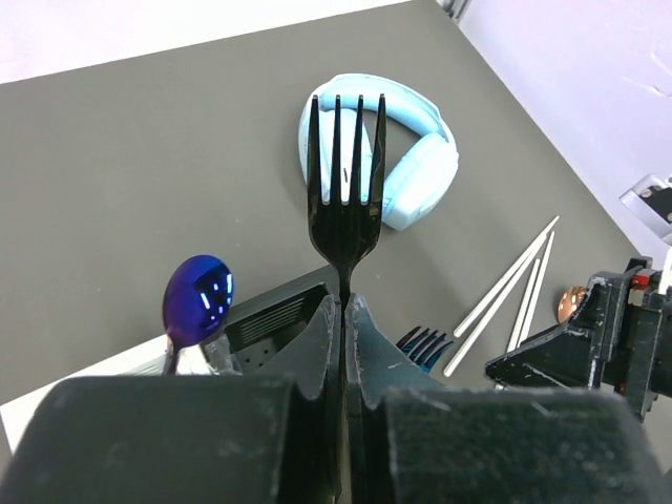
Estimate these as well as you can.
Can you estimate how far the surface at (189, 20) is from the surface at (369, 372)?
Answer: A straight line from the surface at (369, 372) to the surface at (189, 20) would be 21.6 inches long.
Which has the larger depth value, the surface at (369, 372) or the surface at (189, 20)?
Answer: Between the surface at (369, 372) and the surface at (189, 20), the greater distance from the camera belongs to the surface at (189, 20).
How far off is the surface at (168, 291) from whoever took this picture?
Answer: In this image, the depth of the surface at (168, 291) is roughly 9.3 inches.
